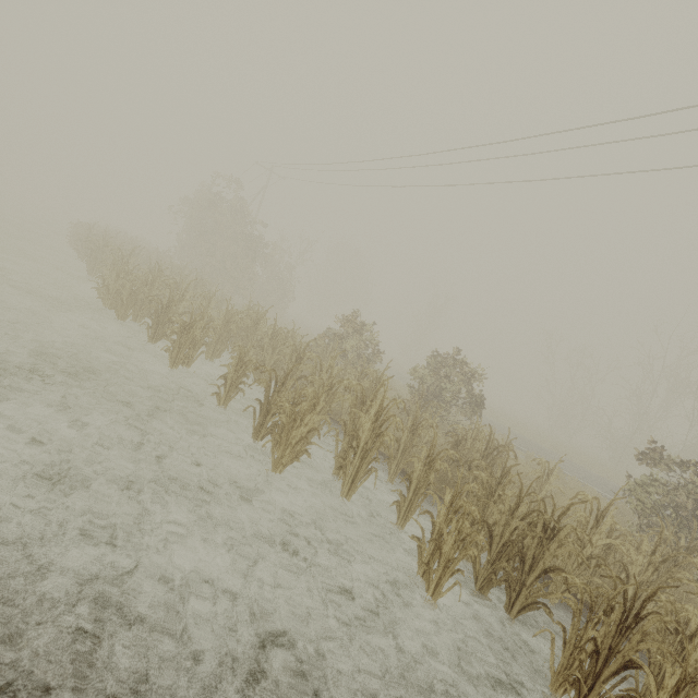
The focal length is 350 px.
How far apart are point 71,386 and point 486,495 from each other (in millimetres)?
6621

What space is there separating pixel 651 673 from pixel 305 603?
9.84 feet

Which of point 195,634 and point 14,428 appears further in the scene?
point 14,428

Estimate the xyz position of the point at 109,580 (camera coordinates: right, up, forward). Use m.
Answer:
(-1.87, -1.81, 2.72)

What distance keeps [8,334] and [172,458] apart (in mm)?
4363

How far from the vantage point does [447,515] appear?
4137 millimetres

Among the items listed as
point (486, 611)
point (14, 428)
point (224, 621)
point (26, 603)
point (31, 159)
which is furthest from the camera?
point (31, 159)

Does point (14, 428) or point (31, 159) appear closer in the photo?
point (14, 428)

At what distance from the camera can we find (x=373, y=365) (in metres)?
13.1

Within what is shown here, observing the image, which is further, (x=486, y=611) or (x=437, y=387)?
(x=437, y=387)

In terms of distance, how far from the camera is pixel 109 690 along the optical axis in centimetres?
209

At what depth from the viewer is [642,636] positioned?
3.20m

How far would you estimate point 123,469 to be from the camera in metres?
4.03

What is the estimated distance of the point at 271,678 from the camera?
2533mm

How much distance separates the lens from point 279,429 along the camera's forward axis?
5727 millimetres

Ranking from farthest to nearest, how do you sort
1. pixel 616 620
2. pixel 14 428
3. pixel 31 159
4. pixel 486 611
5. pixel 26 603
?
pixel 31 159
pixel 486 611
pixel 14 428
pixel 616 620
pixel 26 603

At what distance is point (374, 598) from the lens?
3740 mm

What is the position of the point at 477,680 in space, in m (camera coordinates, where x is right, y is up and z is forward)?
(1.21, -3.12, 3.29)

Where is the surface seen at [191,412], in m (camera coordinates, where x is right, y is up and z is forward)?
(-2.81, -1.14, 6.23)

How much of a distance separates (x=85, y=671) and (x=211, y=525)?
1.64 m

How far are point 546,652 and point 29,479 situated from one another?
5.85 m

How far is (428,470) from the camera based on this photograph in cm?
506
